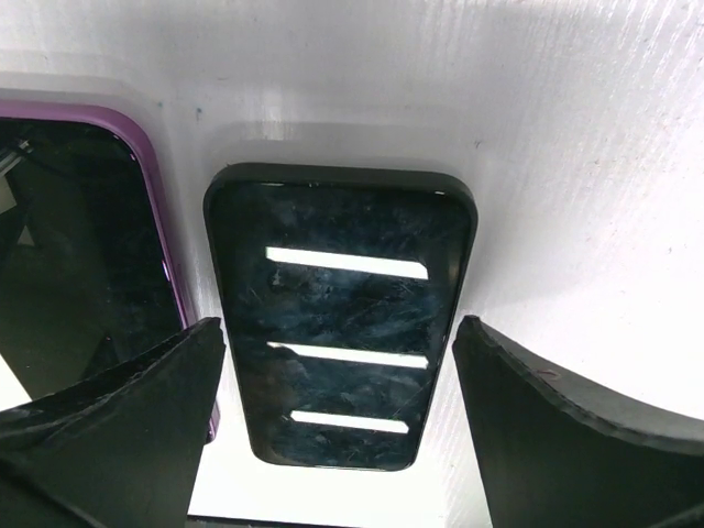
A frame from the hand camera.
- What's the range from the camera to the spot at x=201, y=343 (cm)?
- ~11.6 cm.
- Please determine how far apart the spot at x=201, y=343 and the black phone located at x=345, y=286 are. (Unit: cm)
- ~4.4 cm.
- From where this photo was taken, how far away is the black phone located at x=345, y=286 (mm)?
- ~140 mm.
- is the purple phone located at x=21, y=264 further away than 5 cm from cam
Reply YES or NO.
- YES.
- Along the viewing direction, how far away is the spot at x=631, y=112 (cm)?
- ~11.4 cm.
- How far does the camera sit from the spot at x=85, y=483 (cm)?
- ~5.0 cm.
